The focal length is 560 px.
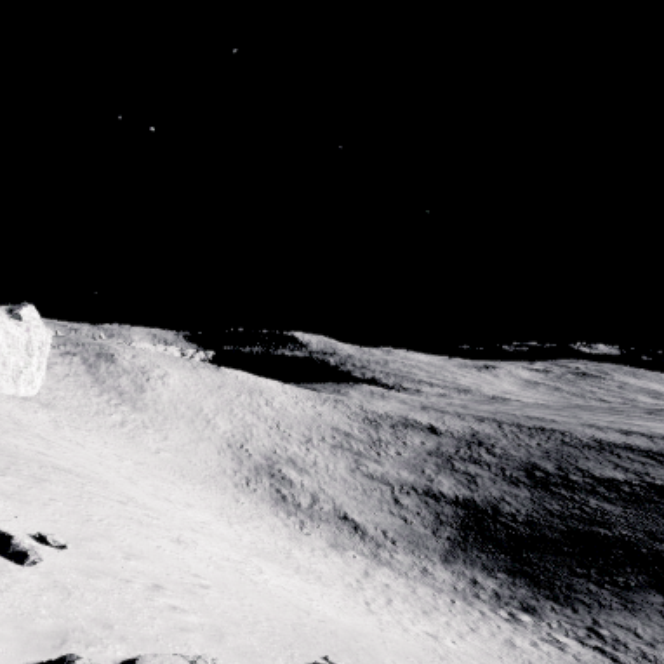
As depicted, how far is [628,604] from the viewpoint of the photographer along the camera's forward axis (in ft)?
123

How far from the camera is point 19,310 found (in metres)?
44.7

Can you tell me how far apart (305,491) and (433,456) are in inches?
973

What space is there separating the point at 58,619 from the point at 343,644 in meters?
10.1

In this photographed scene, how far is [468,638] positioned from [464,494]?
32268 millimetres

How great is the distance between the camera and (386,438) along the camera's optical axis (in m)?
77.8

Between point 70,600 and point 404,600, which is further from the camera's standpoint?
point 404,600

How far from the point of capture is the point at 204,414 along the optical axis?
64.0 m

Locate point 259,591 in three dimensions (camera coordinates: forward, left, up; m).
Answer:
(17.45, 2.37, -8.48)

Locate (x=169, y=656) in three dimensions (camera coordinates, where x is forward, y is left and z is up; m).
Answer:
(8.27, 2.54, -5.08)

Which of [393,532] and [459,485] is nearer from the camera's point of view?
[393,532]

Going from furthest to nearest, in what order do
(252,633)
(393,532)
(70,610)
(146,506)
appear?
(393,532), (146,506), (252,633), (70,610)

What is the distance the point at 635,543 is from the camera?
4835cm

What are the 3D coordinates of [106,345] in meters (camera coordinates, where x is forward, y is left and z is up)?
(77.22, 32.07, -2.22)

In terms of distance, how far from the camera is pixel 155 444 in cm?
5007

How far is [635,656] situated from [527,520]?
2427 centimetres

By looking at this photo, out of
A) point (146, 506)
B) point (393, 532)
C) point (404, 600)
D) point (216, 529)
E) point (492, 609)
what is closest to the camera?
point (146, 506)

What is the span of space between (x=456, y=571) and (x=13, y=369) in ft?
127

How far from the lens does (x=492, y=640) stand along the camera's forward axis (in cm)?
2966

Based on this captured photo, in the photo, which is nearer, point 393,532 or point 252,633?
point 252,633

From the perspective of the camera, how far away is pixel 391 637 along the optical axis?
21.5 metres

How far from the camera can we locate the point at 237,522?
3847cm

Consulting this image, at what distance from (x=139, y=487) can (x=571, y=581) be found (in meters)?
32.4
